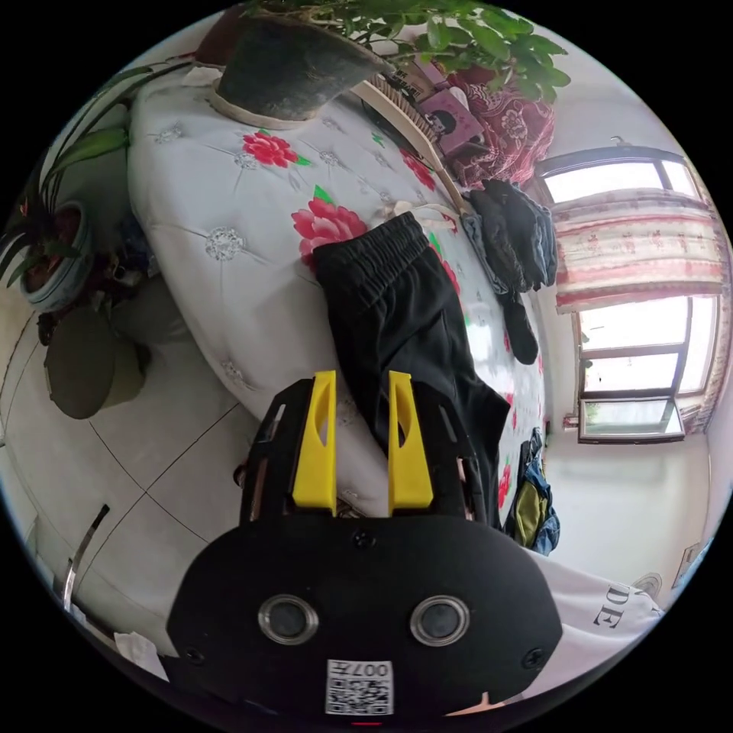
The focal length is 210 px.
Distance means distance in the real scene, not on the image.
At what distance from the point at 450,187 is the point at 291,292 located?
70.9 centimetres

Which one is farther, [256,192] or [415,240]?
[415,240]

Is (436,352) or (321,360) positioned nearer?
(321,360)

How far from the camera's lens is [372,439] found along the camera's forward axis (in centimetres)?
29.4

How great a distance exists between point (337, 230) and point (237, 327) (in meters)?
0.207

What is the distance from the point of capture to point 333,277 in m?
0.200

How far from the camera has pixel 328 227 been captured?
268 millimetres

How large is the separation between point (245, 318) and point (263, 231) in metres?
0.108

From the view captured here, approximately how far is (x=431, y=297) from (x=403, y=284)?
0.060 metres

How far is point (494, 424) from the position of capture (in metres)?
0.538

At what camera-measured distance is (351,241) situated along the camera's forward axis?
207 mm

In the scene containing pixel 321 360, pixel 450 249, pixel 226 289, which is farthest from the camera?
pixel 450 249

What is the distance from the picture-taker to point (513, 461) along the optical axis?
3.113ft

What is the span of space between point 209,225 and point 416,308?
0.269 m

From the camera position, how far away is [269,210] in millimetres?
206

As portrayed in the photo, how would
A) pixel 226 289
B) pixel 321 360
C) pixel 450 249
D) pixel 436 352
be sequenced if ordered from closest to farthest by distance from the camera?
pixel 226 289 → pixel 321 360 → pixel 436 352 → pixel 450 249

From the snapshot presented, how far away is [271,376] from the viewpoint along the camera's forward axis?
0.223 metres

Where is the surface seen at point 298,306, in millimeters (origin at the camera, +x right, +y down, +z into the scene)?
(-82, -75, 234)

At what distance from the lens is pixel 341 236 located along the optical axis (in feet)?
0.936

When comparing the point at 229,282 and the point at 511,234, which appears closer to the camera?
the point at 229,282

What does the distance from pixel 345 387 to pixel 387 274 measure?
0.476 feet

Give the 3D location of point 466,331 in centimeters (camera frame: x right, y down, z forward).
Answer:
(19.8, -8.2, 40.8)

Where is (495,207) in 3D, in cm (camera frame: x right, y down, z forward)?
(45.6, -59.4, 55.9)
